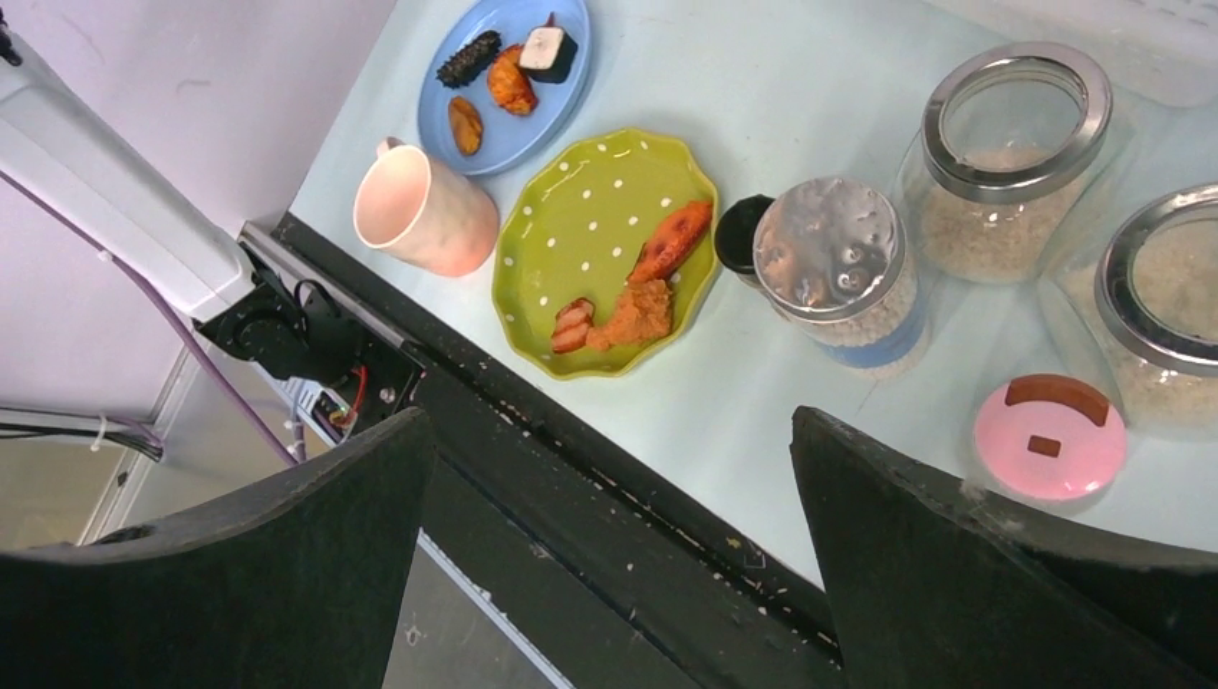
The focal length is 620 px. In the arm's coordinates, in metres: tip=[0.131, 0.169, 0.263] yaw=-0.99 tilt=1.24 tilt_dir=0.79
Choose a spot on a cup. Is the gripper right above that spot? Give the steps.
Cup: at (424, 216)
Going straight down, the gripper lands at: (839, 484)
Gap right in the image ≈ -0.265 m
Gap up in the image ≈ 0.203 m
Image right, in the arm's axes = (cos(yaw), sin(yaw)) = (cos(-0.99), sin(-0.99)) = (0.549, -0.836)
Image up, in the arm's axes = (-sin(yaw), cos(yaw)) = (0.836, 0.549)
Move = gap right × image right + gap up × image up = -0.265 × (0.549, -0.836) + 0.203 × (0.836, 0.549) = (0.024, 0.333) m
Target = tip + move = (0.131, 0.169) + (0.024, 0.333) = (0.155, 0.502) m
Length of the move = √(0.024² + 0.333²) = 0.334 m
Lined up (within 0.02 m)? 0.334 ≥ 0.02, so no
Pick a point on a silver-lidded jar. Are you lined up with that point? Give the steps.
Silver-lidded jar: at (830, 257)
Going straight down, the gripper lands at: (839, 484)
Gap right in the image ≈ 0.035 m
Gap up in the image ≈ 0.075 m
Image right, in the arm's axes = (cos(yaw), sin(yaw)) = (cos(-0.99), sin(-0.99)) = (0.549, -0.836)
Image up, in the arm's axes = (-sin(yaw), cos(yaw)) = (0.836, 0.549)
Move = gap right × image right + gap up × image up = 0.035 × (0.549, -0.836) + 0.075 × (0.836, 0.549) = (0.082, 0.012) m
Target = tip + move = (0.131, 0.169) + (0.082, 0.012) = (0.213, 0.181) m
Length of the move = √(0.082² + 0.012²) = 0.083 m
Lined up (within 0.02 m)? 0.083 ≥ 0.02, so no
